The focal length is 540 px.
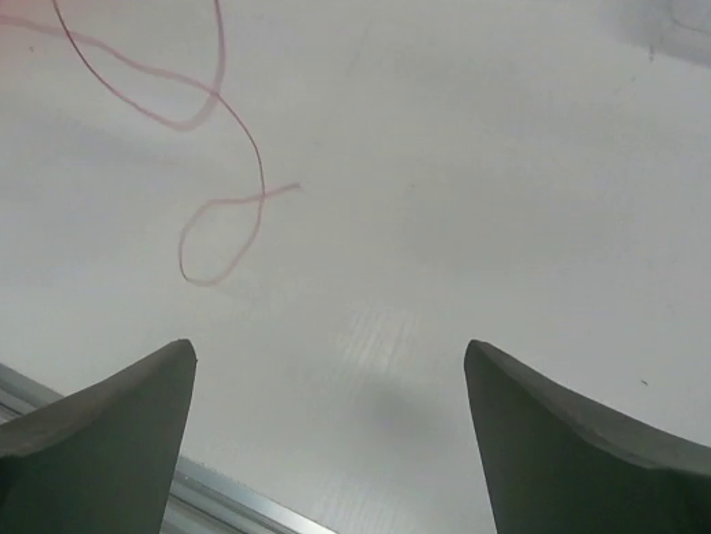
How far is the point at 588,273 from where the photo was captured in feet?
1.271

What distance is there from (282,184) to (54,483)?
0.374 metres

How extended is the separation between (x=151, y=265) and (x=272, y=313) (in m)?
0.113

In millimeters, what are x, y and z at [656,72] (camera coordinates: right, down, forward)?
(223, -144, 413)

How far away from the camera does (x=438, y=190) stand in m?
0.416

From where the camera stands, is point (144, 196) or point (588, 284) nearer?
point (588, 284)

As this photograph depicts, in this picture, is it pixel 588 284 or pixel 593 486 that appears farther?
pixel 588 284

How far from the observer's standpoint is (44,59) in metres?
0.495

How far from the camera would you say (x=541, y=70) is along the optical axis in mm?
425

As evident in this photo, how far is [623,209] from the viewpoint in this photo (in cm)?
39.4

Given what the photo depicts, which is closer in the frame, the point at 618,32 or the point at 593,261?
the point at 593,261

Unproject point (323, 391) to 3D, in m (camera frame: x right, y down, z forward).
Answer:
(-0.024, 0.093, 0.395)

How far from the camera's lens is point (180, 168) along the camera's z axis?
1.479 feet

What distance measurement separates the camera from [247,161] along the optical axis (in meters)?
0.443

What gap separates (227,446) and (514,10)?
0.409 m

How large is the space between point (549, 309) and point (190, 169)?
0.306 meters

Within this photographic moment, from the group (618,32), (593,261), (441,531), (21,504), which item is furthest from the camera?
(618,32)

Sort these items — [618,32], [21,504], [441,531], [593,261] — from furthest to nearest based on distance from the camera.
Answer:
1. [618,32]
2. [593,261]
3. [441,531]
4. [21,504]

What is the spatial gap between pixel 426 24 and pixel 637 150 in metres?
0.191

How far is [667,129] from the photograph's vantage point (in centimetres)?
40.2

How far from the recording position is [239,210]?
17.12 inches

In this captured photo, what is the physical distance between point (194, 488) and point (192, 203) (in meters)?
0.227

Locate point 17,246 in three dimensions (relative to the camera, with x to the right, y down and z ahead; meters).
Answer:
(-0.299, -0.019, 0.458)
